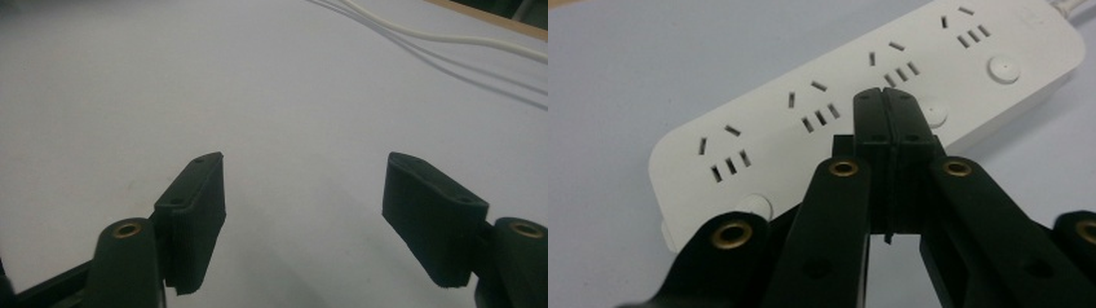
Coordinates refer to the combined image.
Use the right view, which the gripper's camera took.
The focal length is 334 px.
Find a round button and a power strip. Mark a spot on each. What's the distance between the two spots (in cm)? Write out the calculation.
Round button: at (936, 110), depth ≈ 14.2 cm
Power strip: at (840, 94), depth ≈ 14.7 cm
Offset in the image plane ≈ 4.2 cm
Depth offset = 14.7 - 14.2 = 0.5 cm
Distance = √(offset in the image plane² + depth offset²) = √(4.2² + 0.5²) = 4.2 cm
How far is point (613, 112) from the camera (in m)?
0.18
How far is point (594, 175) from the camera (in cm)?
16.7
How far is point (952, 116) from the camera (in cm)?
14.3
